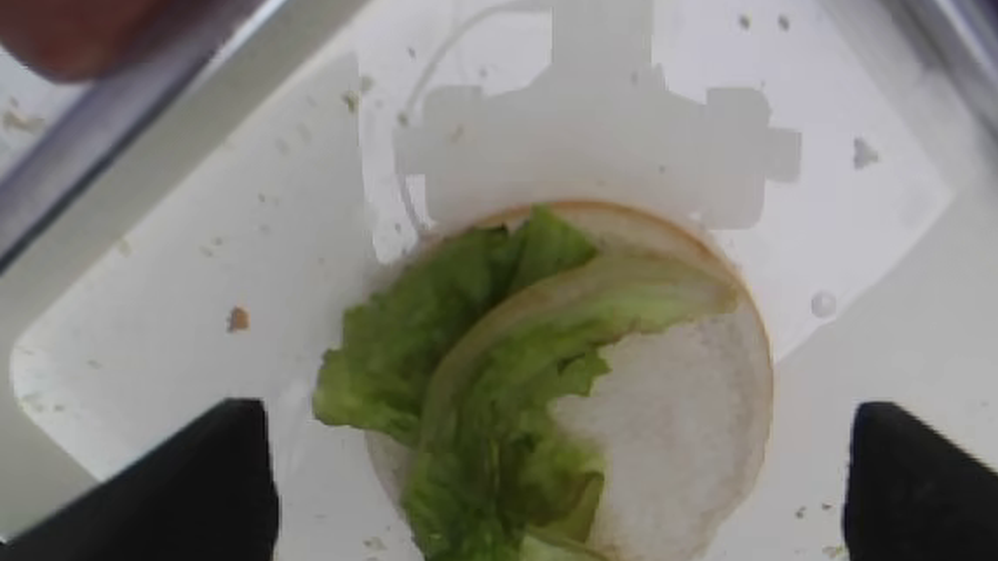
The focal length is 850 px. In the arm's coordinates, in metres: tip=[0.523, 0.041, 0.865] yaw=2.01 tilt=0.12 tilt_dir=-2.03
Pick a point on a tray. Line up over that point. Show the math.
Tray: at (906, 345)
Spot straight below the gripper: (578, 329)
Error right in the image ≈ 0.076 m
Error up in the image ≈ -0.017 m
Image right, in the arm's axes = (cos(yaw), sin(yaw)) = (cos(2.01), sin(2.01)) = (-0.425, 0.905)
Image up, in the arm's axes = (-sin(yaw), cos(yaw)) = (-0.905, -0.425)
Move = error right × image right + error up × image up = 0.076 × (-0.425, 0.905) + (-0.017) × (-0.905, -0.425) = (-0.017, 0.076) m
New position = tip + move = (0.523, 0.041) + (-0.017, 0.076) = (0.506, 0.117) m
Distance to move = √((-0.017)² + 0.076²) = 0.078 m
Lined up before the move (within 0.02 m)? 0.078 ≥ 0.02, so no
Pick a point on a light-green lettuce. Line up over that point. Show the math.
Light-green lettuce: at (497, 417)
Spot straight below the gripper: (578, 329)
Error right in the image ≈ -0.016 m
Error up in the image ≈ -0.020 m
Image right, in the arm's axes = (cos(yaw), sin(yaw)) = (cos(2.01), sin(2.01)) = (-0.425, 0.905)
Image up, in the arm's axes = (-sin(yaw), cos(yaw)) = (-0.905, -0.425)
Move = error right × image right + error up × image up = -0.016 × (-0.425, 0.905) + (-0.020) × (-0.905, -0.425) = (0.025, -0.006) m
New position = tip + move = (0.523, 0.041) + (0.025, -0.006) = (0.548, 0.035) m
Distance to move = √(0.025² + (-0.006)²) = 0.026 m
Lined up before the move (within 0.02 m)? 0.026 ≥ 0.02, so no
